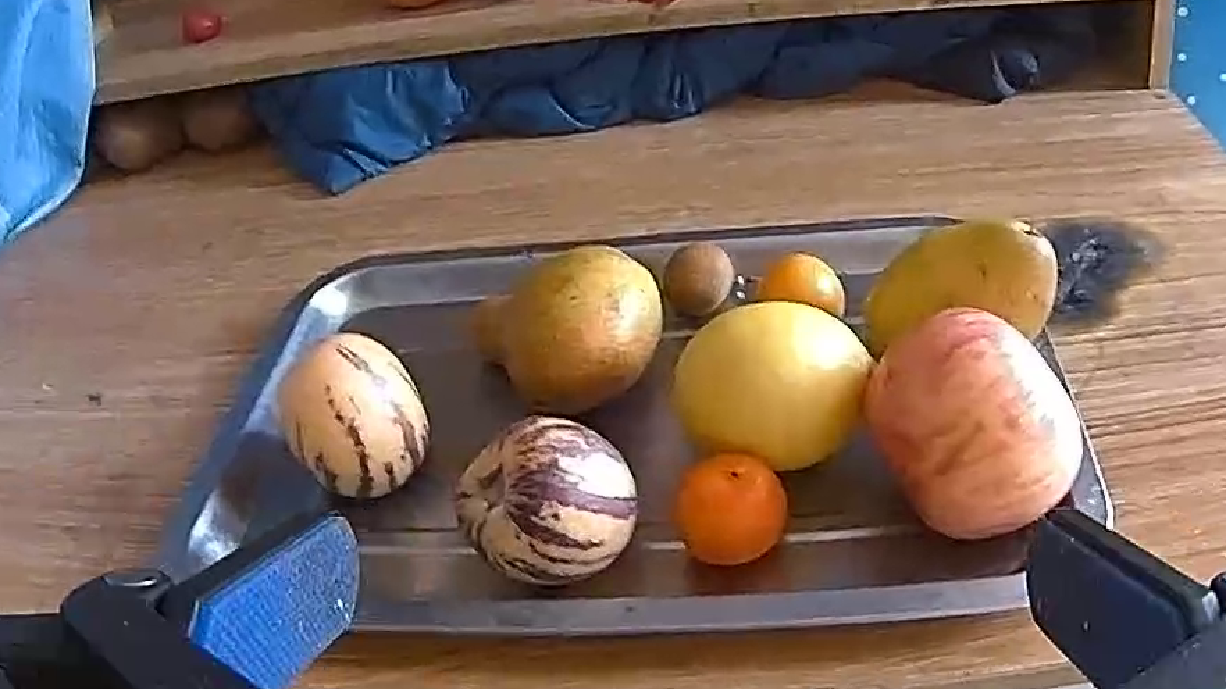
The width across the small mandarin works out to three centimetres.
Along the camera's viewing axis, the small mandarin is twenty-nine centimetres out.
